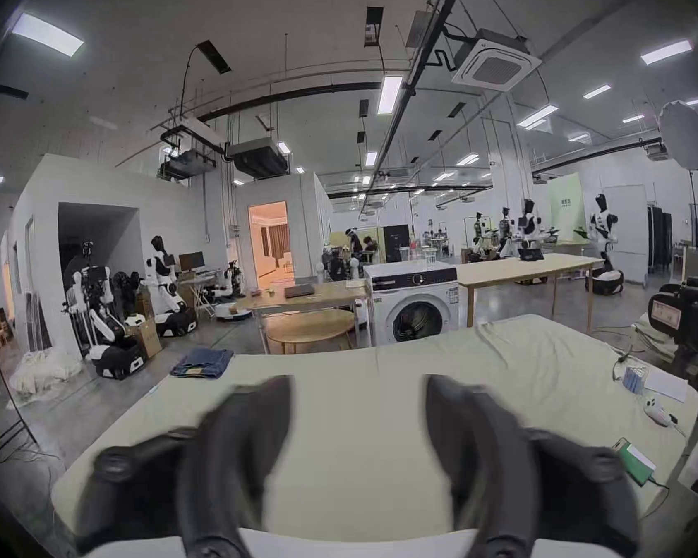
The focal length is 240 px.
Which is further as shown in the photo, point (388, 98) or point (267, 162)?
point (267, 162)

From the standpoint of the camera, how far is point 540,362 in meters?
0.664

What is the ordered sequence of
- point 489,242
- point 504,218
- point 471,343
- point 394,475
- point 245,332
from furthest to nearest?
point 489,242 > point 504,218 > point 245,332 > point 471,343 > point 394,475

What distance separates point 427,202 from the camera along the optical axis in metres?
7.338

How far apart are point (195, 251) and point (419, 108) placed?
24.866 ft

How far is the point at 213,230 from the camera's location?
5326mm

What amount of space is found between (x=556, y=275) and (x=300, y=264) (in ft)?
18.803

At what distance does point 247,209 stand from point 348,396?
20.811 ft

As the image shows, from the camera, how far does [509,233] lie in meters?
4.548

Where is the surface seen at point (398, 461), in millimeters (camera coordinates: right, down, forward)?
(113, 429, 441)

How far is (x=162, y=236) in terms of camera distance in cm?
393.0

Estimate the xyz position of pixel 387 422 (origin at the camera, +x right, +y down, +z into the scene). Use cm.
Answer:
(10.6, 40.7, 58.6)

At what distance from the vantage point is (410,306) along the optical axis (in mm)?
1493

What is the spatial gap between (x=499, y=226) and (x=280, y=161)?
18.356ft

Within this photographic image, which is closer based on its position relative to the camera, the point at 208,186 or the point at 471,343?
the point at 471,343

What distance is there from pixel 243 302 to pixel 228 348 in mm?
1285

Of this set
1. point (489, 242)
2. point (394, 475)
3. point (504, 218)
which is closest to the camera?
point (394, 475)

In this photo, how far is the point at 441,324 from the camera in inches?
59.11

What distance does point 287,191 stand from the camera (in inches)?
234.34

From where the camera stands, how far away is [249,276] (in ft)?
20.459

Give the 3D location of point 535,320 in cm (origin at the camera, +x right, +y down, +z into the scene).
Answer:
(101.2, 23.2, 100.9)

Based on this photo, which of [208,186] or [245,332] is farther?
[208,186]

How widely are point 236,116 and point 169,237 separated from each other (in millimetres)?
3655
